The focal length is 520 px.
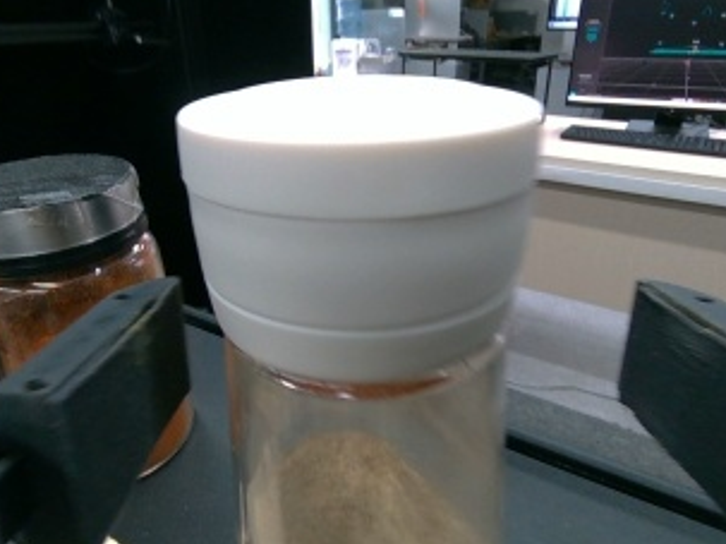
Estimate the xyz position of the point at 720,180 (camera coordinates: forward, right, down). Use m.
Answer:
(1.215, 0.831, -0.213)

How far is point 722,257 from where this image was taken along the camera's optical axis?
4.053 feet

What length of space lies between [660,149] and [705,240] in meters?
0.35

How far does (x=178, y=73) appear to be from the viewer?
1.16 metres

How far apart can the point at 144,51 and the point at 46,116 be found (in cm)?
26.8

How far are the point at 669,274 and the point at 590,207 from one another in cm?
25.4

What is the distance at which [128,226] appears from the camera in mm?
183

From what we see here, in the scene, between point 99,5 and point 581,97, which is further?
point 581,97

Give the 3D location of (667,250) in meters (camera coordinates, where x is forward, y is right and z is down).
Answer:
(1.299, 0.756, -0.054)

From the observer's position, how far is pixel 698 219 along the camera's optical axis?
1.24 metres

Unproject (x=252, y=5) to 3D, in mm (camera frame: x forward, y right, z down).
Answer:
(1212, -260, -627)

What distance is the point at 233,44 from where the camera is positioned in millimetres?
1250

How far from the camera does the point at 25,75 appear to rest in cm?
110.8

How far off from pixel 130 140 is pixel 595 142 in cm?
131.0

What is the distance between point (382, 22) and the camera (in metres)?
4.98

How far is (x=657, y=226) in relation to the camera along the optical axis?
4.244ft

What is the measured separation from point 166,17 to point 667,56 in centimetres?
162.8

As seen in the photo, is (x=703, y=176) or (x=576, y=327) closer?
(x=703, y=176)

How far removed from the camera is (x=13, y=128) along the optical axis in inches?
43.68

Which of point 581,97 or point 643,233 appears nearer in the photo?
point 643,233

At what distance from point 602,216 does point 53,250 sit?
4.598 feet
